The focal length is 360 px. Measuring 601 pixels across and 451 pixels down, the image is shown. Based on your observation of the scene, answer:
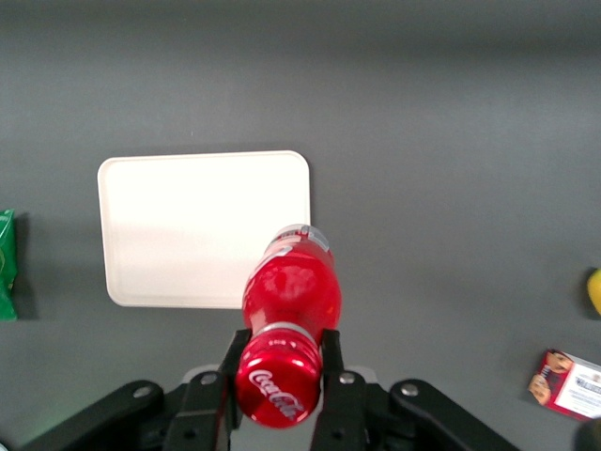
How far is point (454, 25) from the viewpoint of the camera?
554mm

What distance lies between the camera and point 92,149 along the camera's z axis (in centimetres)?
64.4

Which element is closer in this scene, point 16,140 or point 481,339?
point 481,339

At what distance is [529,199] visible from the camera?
0.57 metres

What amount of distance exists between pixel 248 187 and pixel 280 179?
2.22 inches

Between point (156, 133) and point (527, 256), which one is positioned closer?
point (527, 256)

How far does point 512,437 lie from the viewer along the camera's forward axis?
0.61 m

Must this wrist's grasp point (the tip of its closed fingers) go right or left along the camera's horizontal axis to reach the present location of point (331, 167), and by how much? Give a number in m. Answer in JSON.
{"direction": "right", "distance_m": 0.054}

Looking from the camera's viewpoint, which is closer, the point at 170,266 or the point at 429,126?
the point at 429,126

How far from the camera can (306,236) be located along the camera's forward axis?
0.803 feet

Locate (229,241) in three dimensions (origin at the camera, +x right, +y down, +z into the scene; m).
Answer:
(-0.131, 0.026, 0.629)

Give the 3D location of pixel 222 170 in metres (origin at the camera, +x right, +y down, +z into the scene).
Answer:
(-0.141, -0.095, 0.617)

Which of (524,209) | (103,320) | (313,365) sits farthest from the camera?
(103,320)

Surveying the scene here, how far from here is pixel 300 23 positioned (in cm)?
58.0

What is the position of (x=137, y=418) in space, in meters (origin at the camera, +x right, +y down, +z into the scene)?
(-0.046, 0.053, 0.099)

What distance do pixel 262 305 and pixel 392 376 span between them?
53.6 cm

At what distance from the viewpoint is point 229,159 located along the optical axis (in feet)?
2.01

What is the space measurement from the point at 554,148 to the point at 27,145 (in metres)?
0.90

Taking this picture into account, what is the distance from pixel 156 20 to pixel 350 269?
53.4cm

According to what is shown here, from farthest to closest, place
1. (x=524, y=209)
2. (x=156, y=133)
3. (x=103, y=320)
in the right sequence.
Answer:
(x=103, y=320)
(x=156, y=133)
(x=524, y=209)

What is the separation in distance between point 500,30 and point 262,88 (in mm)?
378

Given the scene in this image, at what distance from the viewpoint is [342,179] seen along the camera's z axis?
1.959ft

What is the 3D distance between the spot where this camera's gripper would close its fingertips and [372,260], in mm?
466

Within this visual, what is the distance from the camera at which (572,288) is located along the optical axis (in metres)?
0.57

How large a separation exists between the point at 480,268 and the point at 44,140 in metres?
0.80

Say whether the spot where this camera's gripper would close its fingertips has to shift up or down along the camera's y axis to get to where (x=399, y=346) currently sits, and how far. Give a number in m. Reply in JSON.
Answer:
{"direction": "down", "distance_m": 0.152}

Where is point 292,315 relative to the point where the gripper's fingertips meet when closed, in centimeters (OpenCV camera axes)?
(0.4, -1.5, 0.0)
